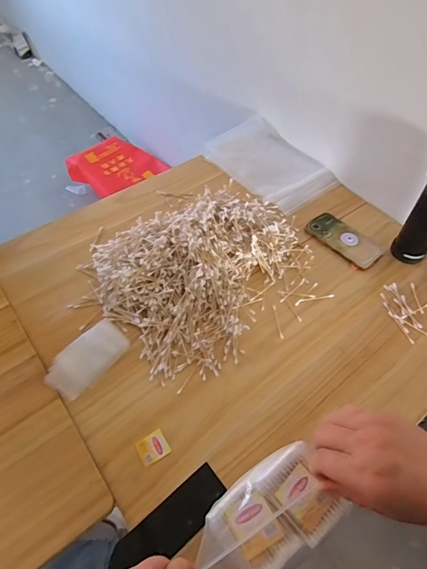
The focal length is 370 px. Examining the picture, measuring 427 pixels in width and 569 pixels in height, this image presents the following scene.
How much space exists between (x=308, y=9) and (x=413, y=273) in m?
0.581

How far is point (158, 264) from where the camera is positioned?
675mm

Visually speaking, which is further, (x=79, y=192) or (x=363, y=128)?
(x=79, y=192)

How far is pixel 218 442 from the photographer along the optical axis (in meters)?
0.559

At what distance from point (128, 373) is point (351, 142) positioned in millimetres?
669

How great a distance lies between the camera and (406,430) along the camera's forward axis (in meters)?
0.315

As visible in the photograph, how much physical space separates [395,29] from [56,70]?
197.4cm

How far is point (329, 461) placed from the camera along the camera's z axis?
1.040 feet

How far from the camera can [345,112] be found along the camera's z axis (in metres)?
0.780

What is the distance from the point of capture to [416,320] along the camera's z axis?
66.9cm

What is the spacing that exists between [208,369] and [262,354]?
0.100 metres

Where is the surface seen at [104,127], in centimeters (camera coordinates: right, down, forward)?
(-53.8, -77.5, 182.6)

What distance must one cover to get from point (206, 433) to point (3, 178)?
1658mm

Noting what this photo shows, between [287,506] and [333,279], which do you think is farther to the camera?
[333,279]

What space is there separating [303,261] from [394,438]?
48.0 cm

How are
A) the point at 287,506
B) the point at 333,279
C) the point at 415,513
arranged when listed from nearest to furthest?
the point at 415,513 → the point at 287,506 → the point at 333,279

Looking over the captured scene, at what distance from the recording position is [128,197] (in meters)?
0.856

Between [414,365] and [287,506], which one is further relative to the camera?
[414,365]

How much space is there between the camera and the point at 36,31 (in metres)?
2.020

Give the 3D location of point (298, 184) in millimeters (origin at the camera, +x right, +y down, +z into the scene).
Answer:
(209, -245, 901)

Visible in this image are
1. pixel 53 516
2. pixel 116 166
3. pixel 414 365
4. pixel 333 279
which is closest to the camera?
pixel 53 516

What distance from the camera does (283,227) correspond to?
0.762 m

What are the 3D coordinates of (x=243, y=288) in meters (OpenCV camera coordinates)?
(0.058, 0.009, 0.707)
